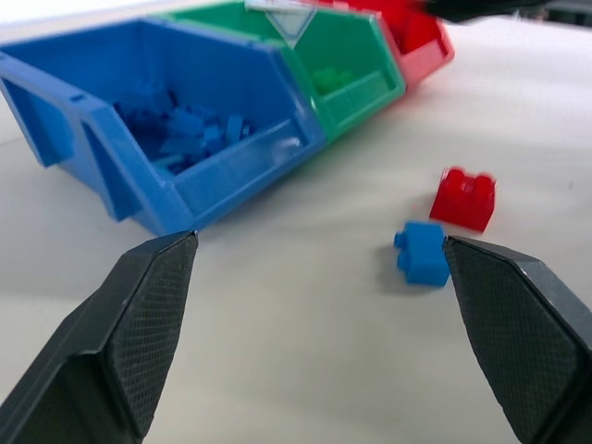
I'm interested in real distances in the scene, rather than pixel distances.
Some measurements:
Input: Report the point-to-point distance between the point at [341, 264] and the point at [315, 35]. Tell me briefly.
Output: They're about 23.8 centimeters apart.
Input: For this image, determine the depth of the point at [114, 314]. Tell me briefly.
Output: Roughly 6.1 centimeters from the viewpoint.
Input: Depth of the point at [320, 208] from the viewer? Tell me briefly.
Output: About 23.6 centimeters.
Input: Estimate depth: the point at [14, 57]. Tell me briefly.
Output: About 22.2 centimeters from the camera.
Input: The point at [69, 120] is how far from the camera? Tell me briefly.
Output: The depth is 17.3 centimeters.
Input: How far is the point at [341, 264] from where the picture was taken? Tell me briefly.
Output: That's 20.0 centimeters.
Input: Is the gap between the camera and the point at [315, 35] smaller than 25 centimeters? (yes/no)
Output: No
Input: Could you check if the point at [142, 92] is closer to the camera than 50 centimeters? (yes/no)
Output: Yes
